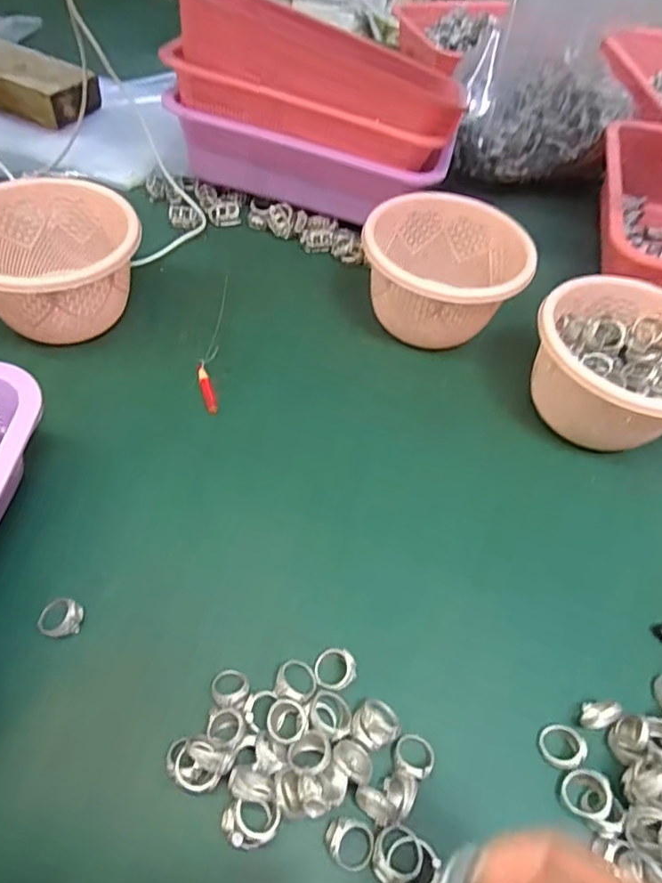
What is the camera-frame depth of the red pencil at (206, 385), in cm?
46.6
